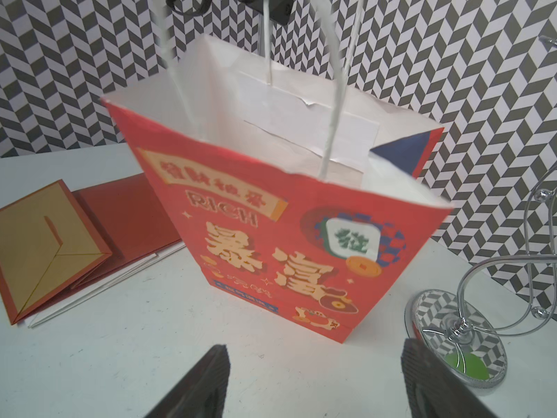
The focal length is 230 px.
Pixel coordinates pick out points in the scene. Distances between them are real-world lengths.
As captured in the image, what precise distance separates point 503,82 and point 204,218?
511mm

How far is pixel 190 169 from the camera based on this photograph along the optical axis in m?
0.169

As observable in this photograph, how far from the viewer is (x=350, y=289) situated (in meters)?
0.201

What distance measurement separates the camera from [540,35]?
326mm

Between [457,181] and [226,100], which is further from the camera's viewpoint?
[457,181]

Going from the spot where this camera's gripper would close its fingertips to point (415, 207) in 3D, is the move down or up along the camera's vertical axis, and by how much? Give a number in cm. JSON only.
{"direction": "up", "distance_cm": 5.5}

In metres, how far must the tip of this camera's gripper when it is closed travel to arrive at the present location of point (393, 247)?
0.088

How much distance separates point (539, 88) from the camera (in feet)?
1.108

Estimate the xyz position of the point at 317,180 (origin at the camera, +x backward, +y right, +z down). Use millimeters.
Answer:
(-131, 23, -15)

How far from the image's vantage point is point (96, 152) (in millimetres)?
554

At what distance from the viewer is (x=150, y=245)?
368 millimetres

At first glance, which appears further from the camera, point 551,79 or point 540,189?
point 540,189

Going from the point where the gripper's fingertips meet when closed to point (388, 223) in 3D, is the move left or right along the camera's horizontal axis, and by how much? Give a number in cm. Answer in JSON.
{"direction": "right", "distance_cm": 5.2}

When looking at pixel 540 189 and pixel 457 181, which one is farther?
pixel 457 181

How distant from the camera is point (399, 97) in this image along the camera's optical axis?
0.493 meters

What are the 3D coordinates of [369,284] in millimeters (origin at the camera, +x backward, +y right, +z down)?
(-185, 76, 58)

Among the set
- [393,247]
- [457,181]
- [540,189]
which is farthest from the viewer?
[457,181]

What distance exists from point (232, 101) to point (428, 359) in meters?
0.276

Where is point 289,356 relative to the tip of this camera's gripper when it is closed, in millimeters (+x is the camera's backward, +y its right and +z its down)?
(-199, 1, 121)

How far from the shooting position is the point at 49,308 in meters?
0.294

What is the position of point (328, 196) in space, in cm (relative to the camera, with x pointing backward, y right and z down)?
(-13.6, 3.0, -0.7)

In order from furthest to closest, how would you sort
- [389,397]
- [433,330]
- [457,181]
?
[457,181]
[433,330]
[389,397]

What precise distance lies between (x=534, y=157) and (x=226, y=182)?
50.7 centimetres

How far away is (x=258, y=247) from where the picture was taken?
212 millimetres

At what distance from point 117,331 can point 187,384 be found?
0.280 m

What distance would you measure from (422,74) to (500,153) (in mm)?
201

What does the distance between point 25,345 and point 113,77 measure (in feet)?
1.742
